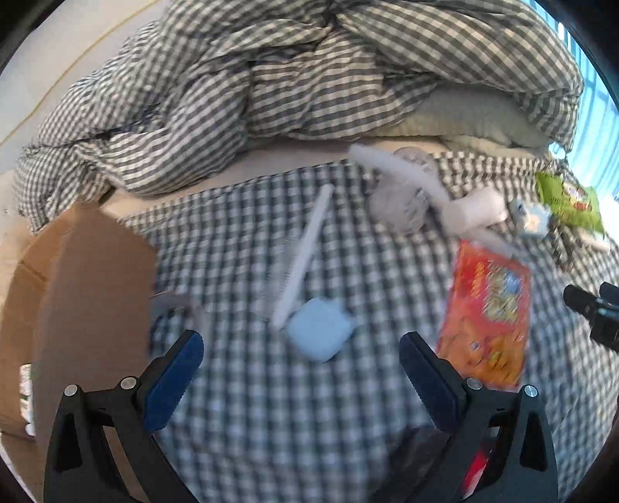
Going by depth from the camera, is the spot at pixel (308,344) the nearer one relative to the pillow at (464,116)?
yes
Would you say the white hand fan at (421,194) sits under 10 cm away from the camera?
no
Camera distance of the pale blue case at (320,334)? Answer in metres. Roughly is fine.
0.18
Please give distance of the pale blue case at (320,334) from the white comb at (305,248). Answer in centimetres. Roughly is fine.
9
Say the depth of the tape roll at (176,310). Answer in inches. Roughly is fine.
9
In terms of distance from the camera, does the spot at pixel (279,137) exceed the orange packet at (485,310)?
yes
